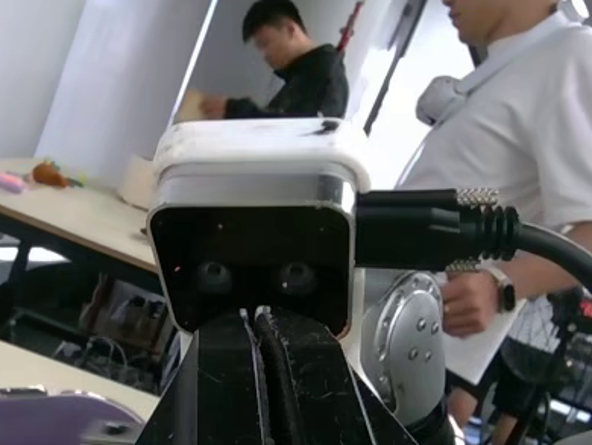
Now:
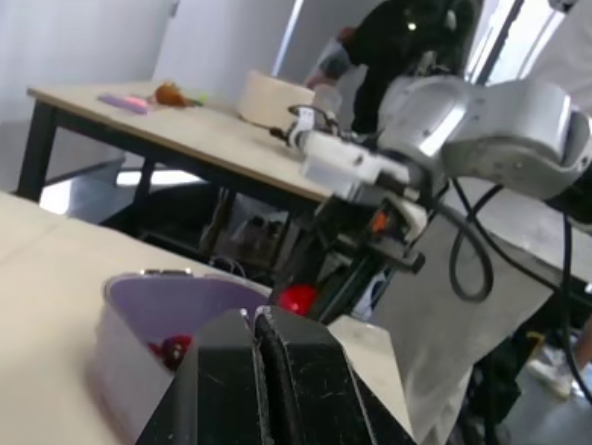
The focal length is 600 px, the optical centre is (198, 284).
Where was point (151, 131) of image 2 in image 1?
[23, 212]
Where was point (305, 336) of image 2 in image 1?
on the gripper
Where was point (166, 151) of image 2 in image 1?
[39, 232]
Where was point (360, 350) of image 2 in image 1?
out of view
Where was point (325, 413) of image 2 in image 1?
on the gripper
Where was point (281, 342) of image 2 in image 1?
on the gripper
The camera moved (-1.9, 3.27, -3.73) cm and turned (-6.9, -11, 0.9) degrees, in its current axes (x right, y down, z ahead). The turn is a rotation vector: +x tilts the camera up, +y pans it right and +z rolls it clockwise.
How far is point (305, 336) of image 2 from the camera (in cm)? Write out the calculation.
Same point in image 1: it moves with the camera, so can't triangulate
Estimated depth ≈ 7.8 cm
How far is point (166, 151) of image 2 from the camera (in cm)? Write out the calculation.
Same point in image 1: (39, 232)
Lens distortion: small
Corrected for the turn = (39, 232) rotated by (6.9, 11, -0.9) degrees = (155, 162)
Disparity in x = 155 - 166 = -11 px
Pixels from centre = 155 - 198 = -43 px
Depth = (focal length × move right - pixels from centre × move ahead) / disparity = (600 × (-1.9) - (-43) × (-3.73)) / (-11) = (-1140 - 160.39) / (-11) = -1300.39 / (-11) = 118.2 cm
